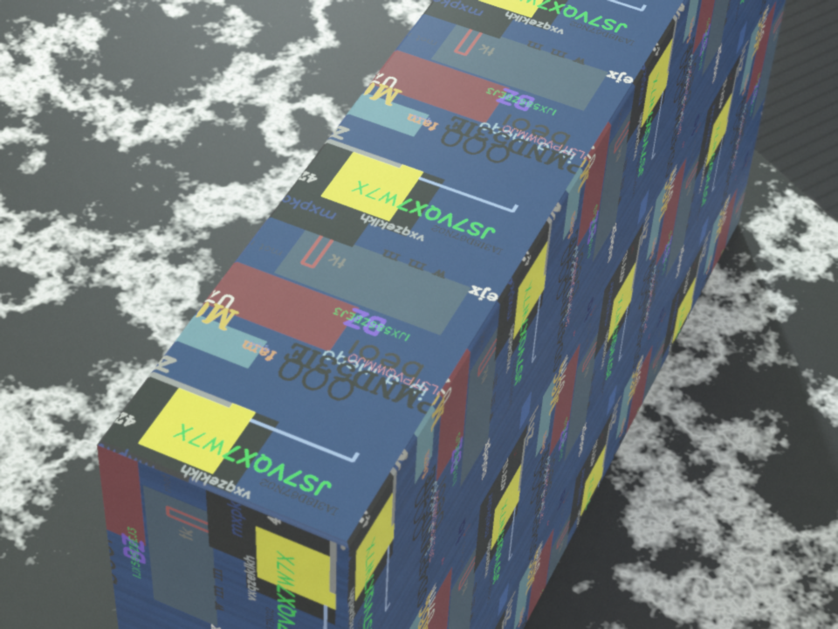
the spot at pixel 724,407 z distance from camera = 66.2 centimeters
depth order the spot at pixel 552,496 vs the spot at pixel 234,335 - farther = the spot at pixel 552,496
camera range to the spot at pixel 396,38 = 77.9 centimeters
